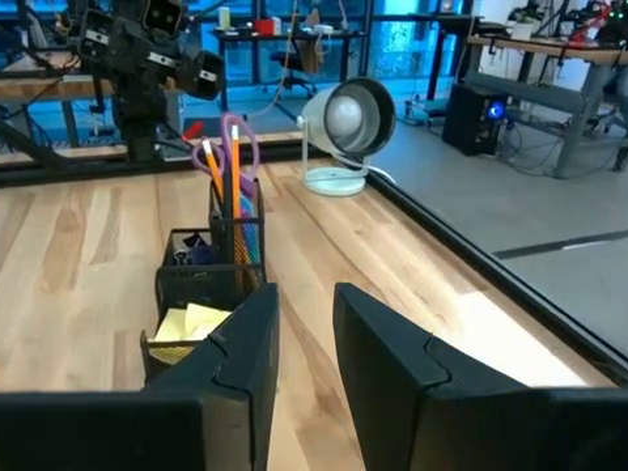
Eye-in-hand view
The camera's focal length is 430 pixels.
Of the surface at (291, 73) and the surface at (572, 339), which has the smaller depth?
The surface at (572, 339)
For my depth test, please say which of the surface at (462, 102) and the surface at (411, 75) is the farther object.
The surface at (411, 75)
Depth reading at the surface at (329, 76)?
About 3.97m
